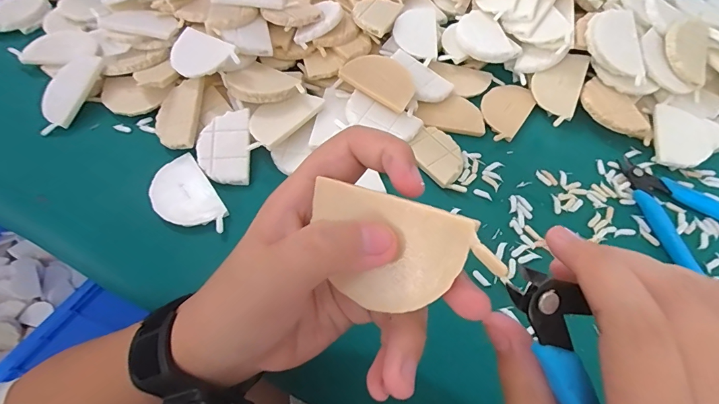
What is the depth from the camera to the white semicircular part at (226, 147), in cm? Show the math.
Edges: (229, 111), (229, 184)
Physical size parallel to the image plane ≈ 6.0 cm
Size in pixels = 184 - 111 = 73 px
Focal length ≈ 390 px
Depth = focal length · physical size / size in pixels = 390 · 6.0 / 73 = 32.1 cm
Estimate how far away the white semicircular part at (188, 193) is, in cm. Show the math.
Edges: (172, 160), (221, 233)
Physical size parallel to the image plane ≈ 6.7 cm
Size in pixels = √((221 - 172)² + (233 - 160)²) = 88 px
Depth = focal length · physical size / size in pixels = 390 · 6.7 / 88 = 29.7 cm
